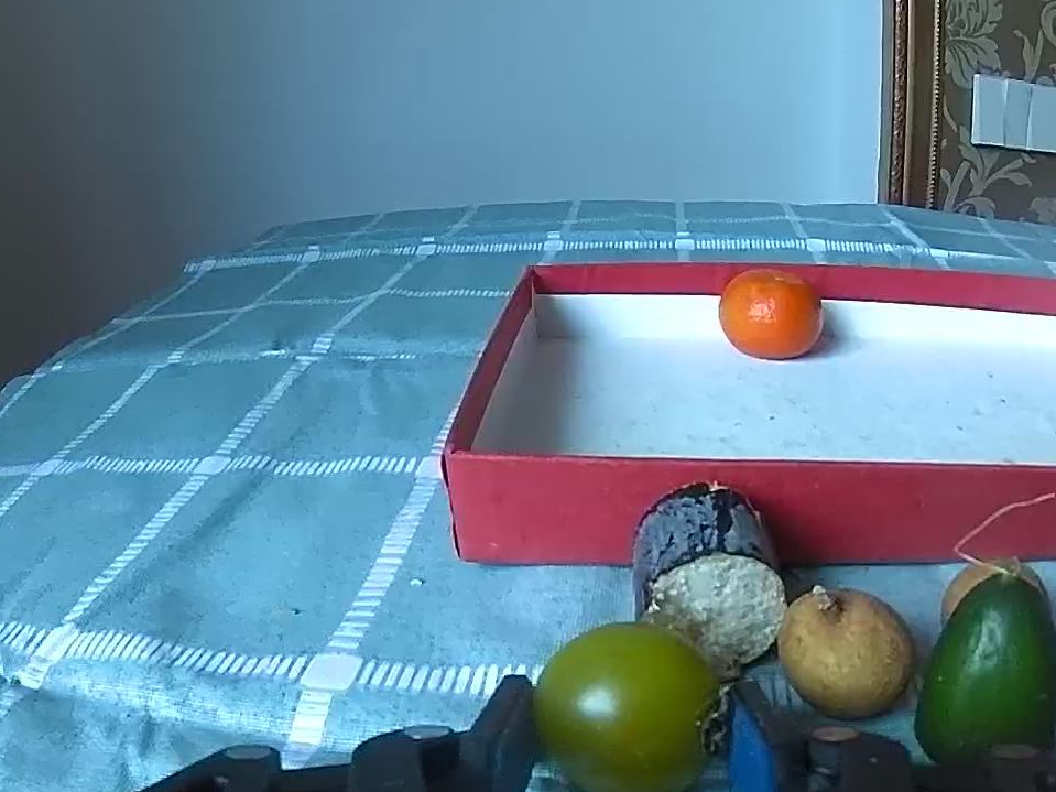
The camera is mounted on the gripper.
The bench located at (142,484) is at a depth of 267mm.
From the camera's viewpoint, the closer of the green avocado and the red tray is the green avocado.
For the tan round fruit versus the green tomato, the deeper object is the tan round fruit.
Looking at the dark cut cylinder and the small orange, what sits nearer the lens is the dark cut cylinder.
